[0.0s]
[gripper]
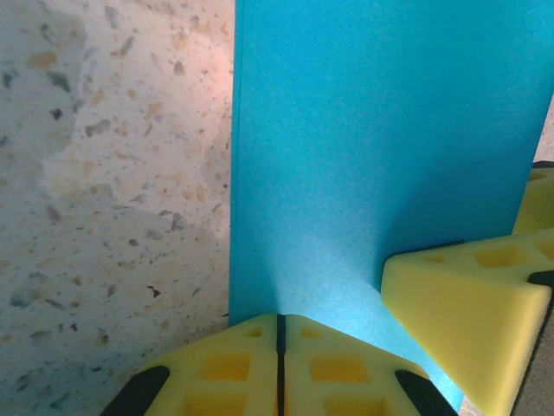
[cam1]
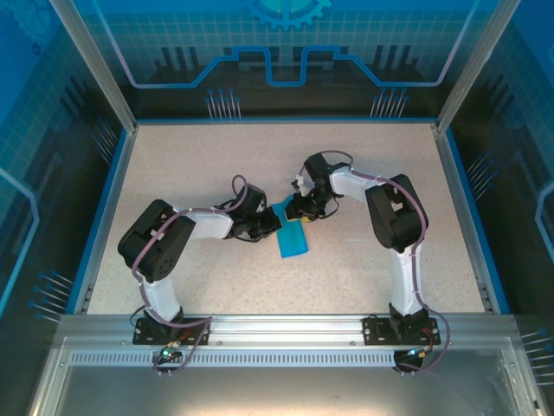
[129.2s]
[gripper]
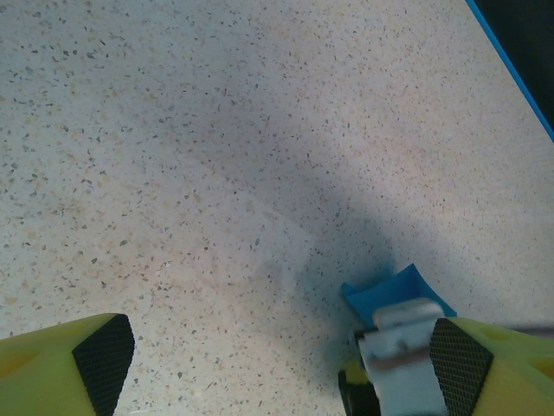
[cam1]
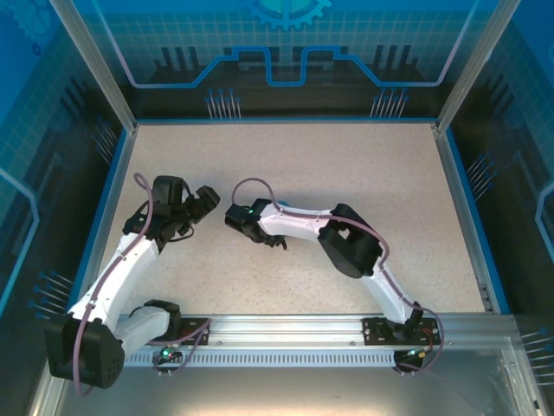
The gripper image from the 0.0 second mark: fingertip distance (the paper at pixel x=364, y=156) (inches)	2.1
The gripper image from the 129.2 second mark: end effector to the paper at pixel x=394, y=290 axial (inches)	7.1
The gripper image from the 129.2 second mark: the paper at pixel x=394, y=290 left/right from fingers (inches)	right: 4.2
